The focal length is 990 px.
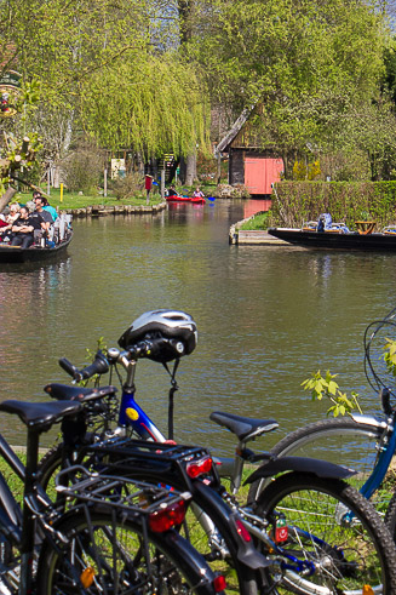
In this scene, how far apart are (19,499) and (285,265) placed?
21.8m

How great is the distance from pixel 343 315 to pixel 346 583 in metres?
13.7

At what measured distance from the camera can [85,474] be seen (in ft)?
10.5

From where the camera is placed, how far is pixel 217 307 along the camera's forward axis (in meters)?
18.3

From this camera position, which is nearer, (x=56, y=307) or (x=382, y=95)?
(x=56, y=307)

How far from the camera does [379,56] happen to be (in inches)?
1798

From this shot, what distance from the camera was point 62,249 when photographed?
26783 millimetres

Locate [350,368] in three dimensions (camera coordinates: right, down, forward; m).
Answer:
(1.94, 0.91, 12.56)

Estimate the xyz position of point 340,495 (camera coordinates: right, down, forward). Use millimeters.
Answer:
(508, 702, 3529)

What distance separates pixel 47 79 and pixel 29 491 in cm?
1603

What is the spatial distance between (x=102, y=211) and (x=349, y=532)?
4250 cm

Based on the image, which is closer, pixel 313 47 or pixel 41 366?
pixel 41 366

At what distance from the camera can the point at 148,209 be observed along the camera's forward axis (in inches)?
1918

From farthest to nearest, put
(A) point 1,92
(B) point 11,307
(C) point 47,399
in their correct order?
(B) point 11,307 → (A) point 1,92 → (C) point 47,399

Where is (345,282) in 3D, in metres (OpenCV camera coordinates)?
(3.41, -0.34, 22.81)

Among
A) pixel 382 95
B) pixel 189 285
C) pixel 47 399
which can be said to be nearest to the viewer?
pixel 47 399

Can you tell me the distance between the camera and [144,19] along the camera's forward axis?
952 inches

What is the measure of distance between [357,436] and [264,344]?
400 inches

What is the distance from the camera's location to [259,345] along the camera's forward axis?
559 inches

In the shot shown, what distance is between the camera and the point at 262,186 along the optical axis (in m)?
67.8

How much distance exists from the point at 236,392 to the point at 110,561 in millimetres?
7974

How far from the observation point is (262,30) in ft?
143

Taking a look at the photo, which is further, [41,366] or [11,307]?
[11,307]
